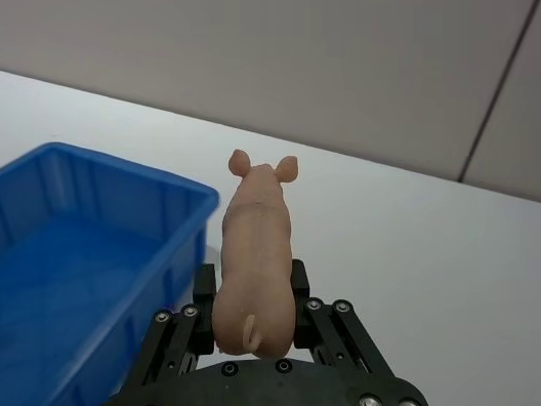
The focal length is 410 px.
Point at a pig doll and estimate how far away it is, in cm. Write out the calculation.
Pixel: (256, 245)
Edge pixels: (221, 250), (292, 256)
Span in the image = √((292 − 221)² + (256 − 250)²) = 71 px
Real span ≈ 2.8 cm
Depth = focal length × real span ÷ span in the image = 410 × 2.8 ÷ 71 = 16.2 cm
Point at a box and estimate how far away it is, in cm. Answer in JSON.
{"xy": [67, 157], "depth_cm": 36.4}
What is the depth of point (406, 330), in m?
0.31
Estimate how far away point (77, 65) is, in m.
0.63
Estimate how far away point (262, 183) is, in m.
0.18
